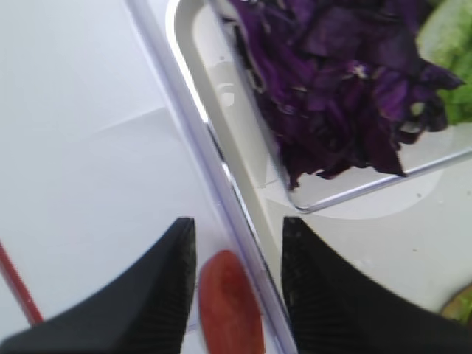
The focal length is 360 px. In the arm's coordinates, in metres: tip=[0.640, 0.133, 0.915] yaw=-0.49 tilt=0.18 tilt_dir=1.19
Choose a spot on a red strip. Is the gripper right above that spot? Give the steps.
Red strip: at (9, 272)
Spot straight below the gripper: (240, 168)
Error right in the image: about -0.171 m
Error up in the image: about -0.082 m
Image right, in the arm's axes = (cos(yaw), sin(yaw)) = (cos(-0.49), sin(-0.49)) = (0.882, -0.471)
Image up, in the arm's axes = (-sin(yaw), cos(yaw)) = (0.471, 0.882)
Move = error right * image right + error up * image up = -0.171 * (0.882, -0.471) + (-0.082) * (0.471, 0.882) = (-0.189, 0.008) m
Goal = tip + move = (0.640, 0.133) + (-0.189, 0.008) = (0.451, 0.141) m
Distance to move = sqrt((-0.189)^2 + 0.008^2) = 0.189 m
Lined up (within 0.02 m)? 0.189 >= 0.02, so no
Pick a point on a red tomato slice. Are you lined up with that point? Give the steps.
Red tomato slice: at (230, 316)
Spot straight below the gripper: (240, 168)
Error right in the image: about -0.006 m
Error up in the image: about -0.079 m
Image right, in the arm's axes = (cos(yaw), sin(yaw)) = (cos(-0.49), sin(-0.49)) = (0.882, -0.471)
Image up, in the arm's axes = (-sin(yaw), cos(yaw)) = (0.471, 0.882)
Move = error right * image right + error up * image up = -0.006 * (0.882, -0.471) + (-0.079) * (0.471, 0.882) = (-0.043, -0.067) m
Goal = tip + move = (0.640, 0.133) + (-0.043, -0.067) = (0.597, 0.066) m
Distance to move = sqrt((-0.043)^2 + (-0.067)^2) = 0.080 m
Lined up (within 0.02 m)? 0.080 >= 0.02, so no
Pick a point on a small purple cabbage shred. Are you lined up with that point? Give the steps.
Small purple cabbage shred: at (340, 70)
Spot straight below the gripper: (240, 168)
Error right in the image: about 0.057 m
Error up in the image: about 0.061 m
Image right, in the arm's axes = (cos(yaw), sin(yaw)) = (cos(-0.49), sin(-0.49)) = (0.882, -0.471)
Image up, in the arm's axes = (-sin(yaw), cos(yaw)) = (0.471, 0.882)
Move = error right * image right + error up * image up = 0.057 * (0.882, -0.471) + 0.061 * (0.471, 0.882) = (0.079, 0.027) m
Goal = tip + move = (0.640, 0.133) + (0.079, 0.027) = (0.719, 0.160) m
Distance to move = sqrt(0.079^2 + 0.027^2) = 0.083 m
Lined up (within 0.02 m)? 0.083 >= 0.02, so no
